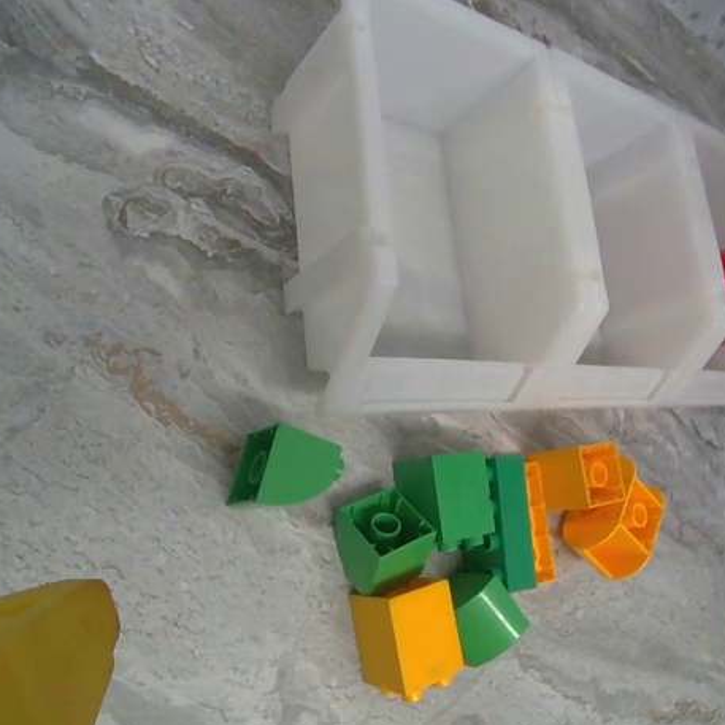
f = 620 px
Would it be wrong to say the gripper is to the left of the green curved brick at <291, 465> in the wrist camera image?
Yes.

Which direction, left or right from the camera's perspective, does the orange lego at <408, 633> travel if someone pushes it directly away from the green curved brick at <291, 465>?
Right.

